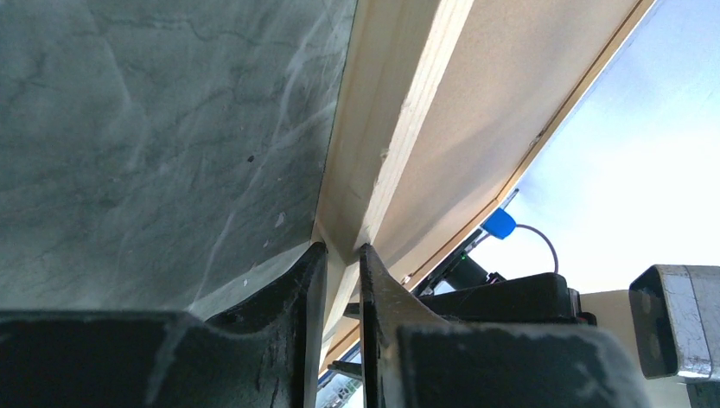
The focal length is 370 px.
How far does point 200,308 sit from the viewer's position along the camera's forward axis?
125mm

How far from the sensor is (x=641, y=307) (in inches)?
6.57

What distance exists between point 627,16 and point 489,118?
205 millimetres

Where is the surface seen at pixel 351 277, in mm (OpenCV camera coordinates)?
(-4, 31, 154)

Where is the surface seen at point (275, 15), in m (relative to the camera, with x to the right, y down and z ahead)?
(-0.016, -0.036, 0.071)

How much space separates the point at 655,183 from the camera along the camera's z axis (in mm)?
677

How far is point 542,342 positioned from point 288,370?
1.84 inches

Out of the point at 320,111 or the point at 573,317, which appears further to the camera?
the point at 573,317

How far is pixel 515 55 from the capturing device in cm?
17.5

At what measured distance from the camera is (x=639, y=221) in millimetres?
716

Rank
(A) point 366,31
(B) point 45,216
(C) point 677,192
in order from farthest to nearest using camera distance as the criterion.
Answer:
(C) point 677,192 > (A) point 366,31 > (B) point 45,216

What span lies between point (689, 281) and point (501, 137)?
0.526 feet

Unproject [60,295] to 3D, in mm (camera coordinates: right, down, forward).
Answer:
(-63, 19, 77)

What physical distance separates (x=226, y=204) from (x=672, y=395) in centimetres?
18.8

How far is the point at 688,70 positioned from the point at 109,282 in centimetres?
81.0

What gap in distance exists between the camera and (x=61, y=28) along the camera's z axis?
48 mm

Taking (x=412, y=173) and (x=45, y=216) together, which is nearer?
(x=45, y=216)

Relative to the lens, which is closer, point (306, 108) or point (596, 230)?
point (306, 108)

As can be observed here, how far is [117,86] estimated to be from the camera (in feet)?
0.190

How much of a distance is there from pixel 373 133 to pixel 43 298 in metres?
0.082

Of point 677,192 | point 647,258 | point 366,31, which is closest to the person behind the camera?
point 366,31

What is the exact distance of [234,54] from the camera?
70 millimetres

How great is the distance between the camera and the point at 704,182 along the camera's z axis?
632 mm
